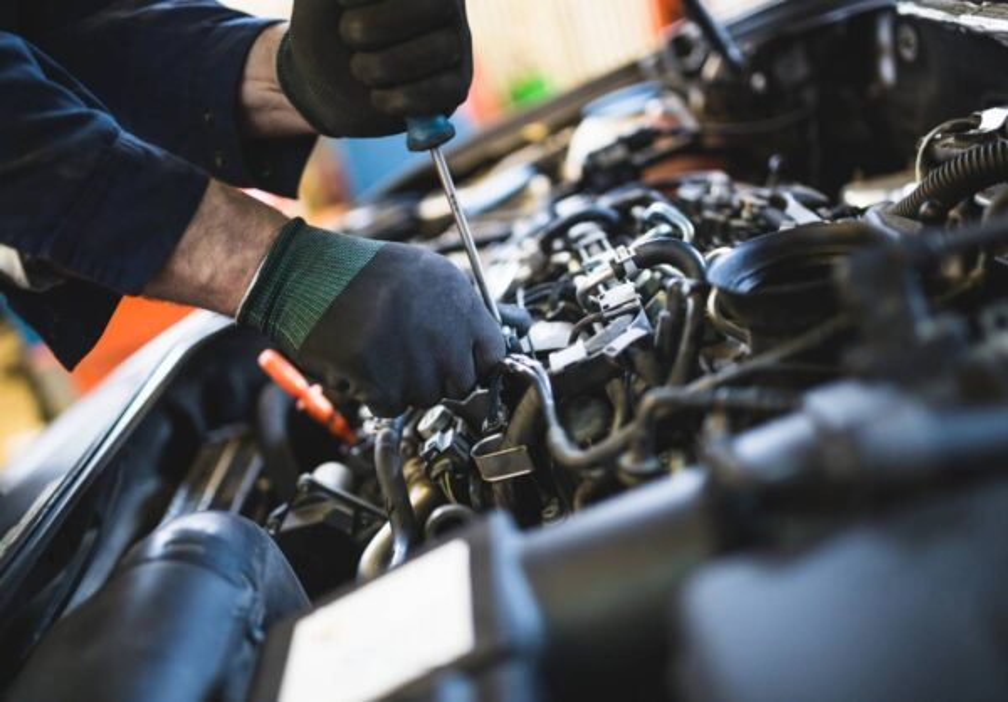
Operator: distance camera the rubber hose near 395,496
(Unit: inches) A rough figure will do.
Robot: 36in.
Operator: I'd like the distance from the camera to the screwdriver. (Unit: inches) A rough figure will do.
Robot: Estimated at 38in.
Operator: Camera distance of the gray knit glove near 373,318? (Unit: inches) A rough figure will do.
Robot: 35in, roughly.
